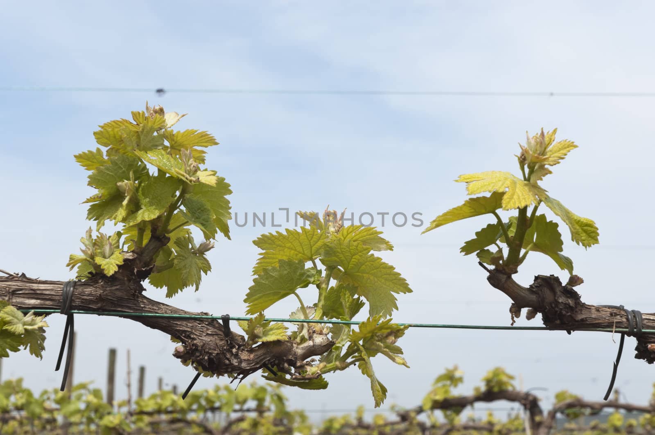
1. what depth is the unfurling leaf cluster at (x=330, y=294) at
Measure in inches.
Along the camera's viewing axis, the unfurling leaf cluster at (x=330, y=294) is 23.9 in out.
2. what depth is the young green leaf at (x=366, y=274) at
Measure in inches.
Along the camera's viewing axis, the young green leaf at (x=366, y=274) is 23.9 in out.
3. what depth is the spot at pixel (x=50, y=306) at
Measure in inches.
Along the camera's viewing axis, the spot at pixel (x=50, y=306) is 23.3 in out.
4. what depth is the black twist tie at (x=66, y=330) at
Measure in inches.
Along the camera's viewing axis, the black twist tie at (x=66, y=330) is 23.4 in out.
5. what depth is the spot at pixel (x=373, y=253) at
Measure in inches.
Along the camera's viewing axis, the spot at pixel (x=373, y=253) is 23.6 in out.
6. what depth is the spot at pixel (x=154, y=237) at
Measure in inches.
Along the camera's viewing axis, the spot at pixel (x=154, y=237) is 23.9 in out.
